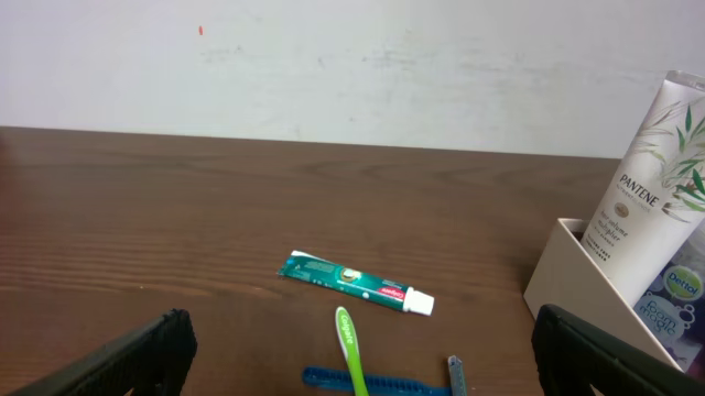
Which way in the image would the green toothbrush at (344, 320) need to slide to cover the white tube at (650, 213), left or right?

right

Does the green packet at (306, 268) fail to be farther from the lens than the white tube at (650, 213)?

no

Placing cropped thumbnails of the white tube at (650, 213) and the green packet at (306, 268) side by side in their original left-to-right order, which would be at the right end, the green packet at (306, 268) or the white tube at (650, 213)?

the white tube

